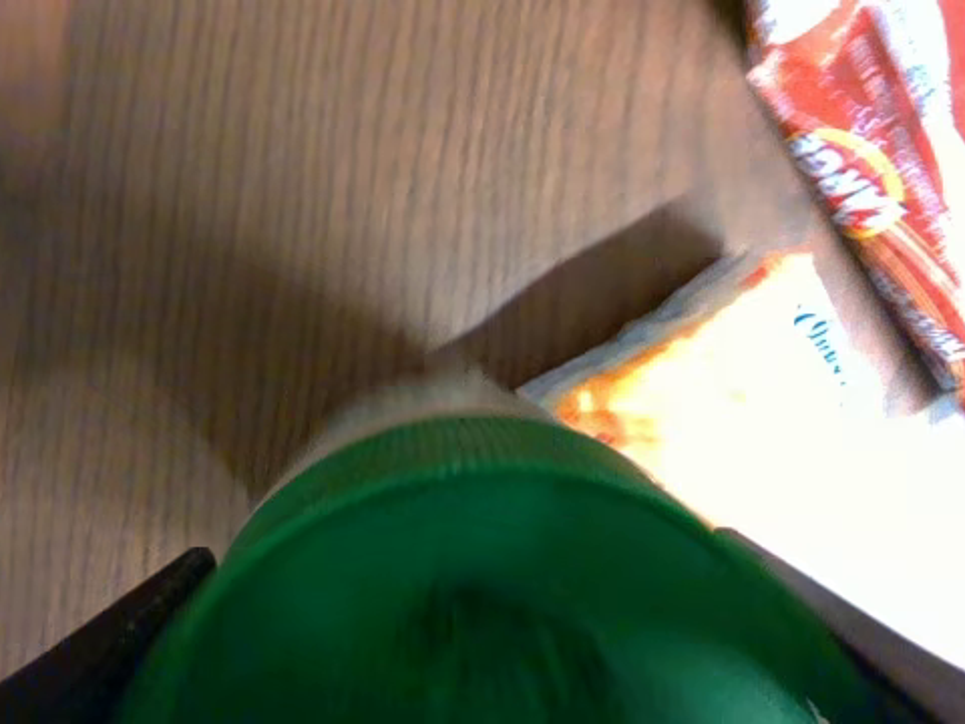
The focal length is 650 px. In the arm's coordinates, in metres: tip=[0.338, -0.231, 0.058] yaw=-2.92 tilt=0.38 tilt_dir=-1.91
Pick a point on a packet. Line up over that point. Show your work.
Packet: at (895, 83)
Spot straight below the gripper: (394, 470)
Gap right in the image ~ 0.118 m
Gap up in the image ~ 0.094 m
Image right, in the arm's axes = (cos(yaw), sin(yaw)) = (cos(-2.92), sin(-2.92)) = (-0.976, -0.220)
Image up, in the arm's axes = (-sin(yaw), cos(yaw)) = (0.220, -0.976)
Move = gap right * image right + gap up * image up = 0.118 * (-0.976, -0.220) + 0.094 * (0.220, -0.976) = (-0.094, -0.118) m
New position = tip + move = (0.338, -0.231) + (-0.094, -0.118) = (0.244, -0.349) m
Length of the move = sqrt((-0.094)**2 + (-0.118)**2) = 0.151 m
Lined up to begin with (within 0.02 m)? 0.151 >= 0.02, so no
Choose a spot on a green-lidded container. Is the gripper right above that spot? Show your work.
Green-lidded container: at (467, 580)
Spot straight below the gripper: (394, 470)
Gap right in the image ~ -0.003 m
Gap up in the image ~ 0.014 m (measured parallel to the ground, though from here the point appears below the landing spot)
Image right, in the arm's axes = (cos(yaw), sin(yaw)) = (cos(-2.92), sin(-2.92)) = (-0.976, -0.220)
Image up, in the arm's axes = (-sin(yaw), cos(yaw)) = (0.220, -0.976)
Move = gap right * image right + gap up * image up = -0.003 * (-0.976, -0.220) + 0.014 * (0.220, -0.976) = (0.006, -0.013) m
New position = tip + move = (0.338, -0.231) + (0.006, -0.013) = (0.344, -0.244) m
Length of the move = sqrt(0.006**2 + (-0.013)**2) = 0.014 m
Lined up (within 0.02 m)? 0.014 < 0.02, so yes
